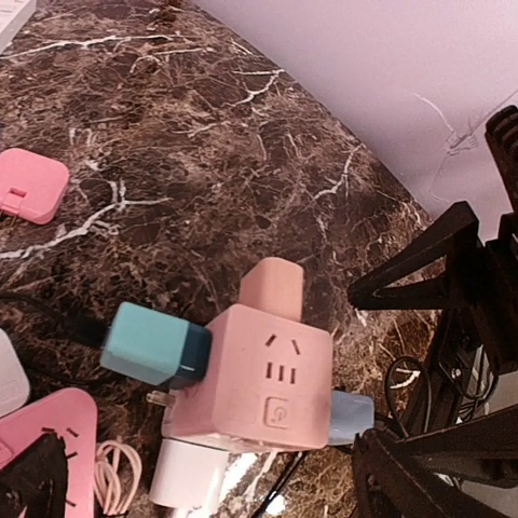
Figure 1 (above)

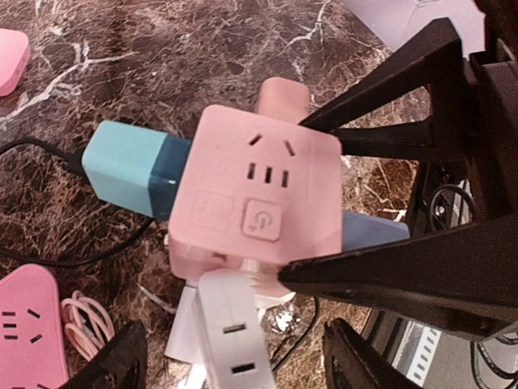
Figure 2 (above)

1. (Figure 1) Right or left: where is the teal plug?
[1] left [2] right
1
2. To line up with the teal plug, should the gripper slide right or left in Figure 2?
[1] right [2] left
2
